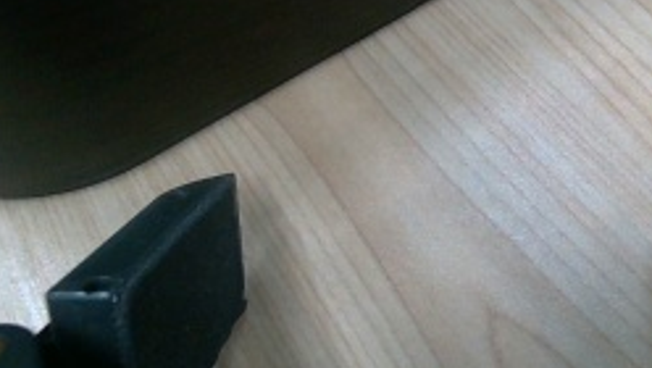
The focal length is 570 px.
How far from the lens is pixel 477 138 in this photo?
0.113 m

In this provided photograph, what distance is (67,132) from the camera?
4.08 inches

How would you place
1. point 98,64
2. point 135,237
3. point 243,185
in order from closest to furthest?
point 135,237 → point 98,64 → point 243,185

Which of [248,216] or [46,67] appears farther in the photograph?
[248,216]

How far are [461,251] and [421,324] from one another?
15 mm

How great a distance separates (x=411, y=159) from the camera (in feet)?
0.369

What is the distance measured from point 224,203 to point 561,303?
5.9 cm

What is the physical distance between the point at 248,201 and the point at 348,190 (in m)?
0.019

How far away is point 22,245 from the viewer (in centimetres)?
11.5

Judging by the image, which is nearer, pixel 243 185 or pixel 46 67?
pixel 46 67

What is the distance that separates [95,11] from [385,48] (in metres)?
0.061

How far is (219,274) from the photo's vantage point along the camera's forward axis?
8.4 cm

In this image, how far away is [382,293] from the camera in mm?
101

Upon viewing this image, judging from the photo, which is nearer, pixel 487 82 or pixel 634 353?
pixel 634 353

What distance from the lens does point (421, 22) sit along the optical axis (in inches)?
5.07

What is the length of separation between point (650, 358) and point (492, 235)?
34mm

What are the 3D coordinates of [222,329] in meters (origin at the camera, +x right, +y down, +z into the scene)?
(-0.014, 0.021, 0.085)

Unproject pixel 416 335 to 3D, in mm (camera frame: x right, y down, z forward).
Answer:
(16, 26, 96)

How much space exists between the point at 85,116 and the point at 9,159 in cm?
1.5

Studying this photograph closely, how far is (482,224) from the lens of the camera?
0.341 ft

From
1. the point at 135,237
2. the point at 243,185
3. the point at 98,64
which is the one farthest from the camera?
the point at 243,185

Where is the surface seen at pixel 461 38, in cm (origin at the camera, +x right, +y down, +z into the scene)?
(3.1, -3.3, 12.5)

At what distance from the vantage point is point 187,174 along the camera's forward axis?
0.386ft
